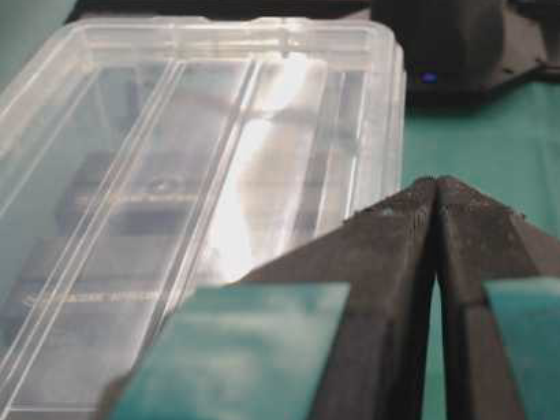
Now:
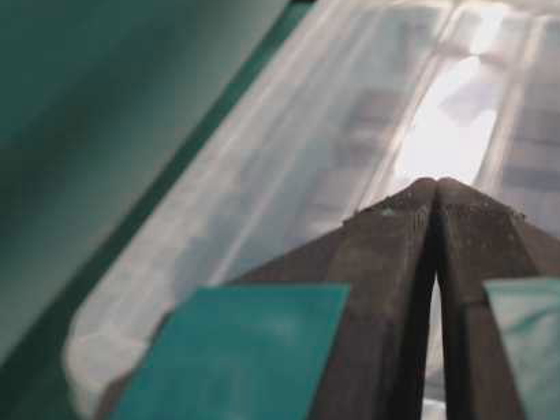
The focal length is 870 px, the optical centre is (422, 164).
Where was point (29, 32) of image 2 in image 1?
out of view
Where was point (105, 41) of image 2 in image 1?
out of view
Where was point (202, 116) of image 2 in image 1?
out of view
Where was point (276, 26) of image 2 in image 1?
hidden
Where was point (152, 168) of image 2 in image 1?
out of view
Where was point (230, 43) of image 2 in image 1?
out of view
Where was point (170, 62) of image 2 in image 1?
out of view
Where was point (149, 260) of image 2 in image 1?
out of view
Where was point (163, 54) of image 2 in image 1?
out of view
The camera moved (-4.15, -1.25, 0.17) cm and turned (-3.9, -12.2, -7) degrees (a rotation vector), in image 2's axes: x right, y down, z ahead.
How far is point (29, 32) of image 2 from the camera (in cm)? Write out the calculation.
Match in image 1: out of view, so can't triangulate
Depth by eye ≈ 47.1 cm
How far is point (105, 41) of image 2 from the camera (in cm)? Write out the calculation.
Match in image 1: out of view, so can't triangulate
Depth by eye ≈ 53.4 cm
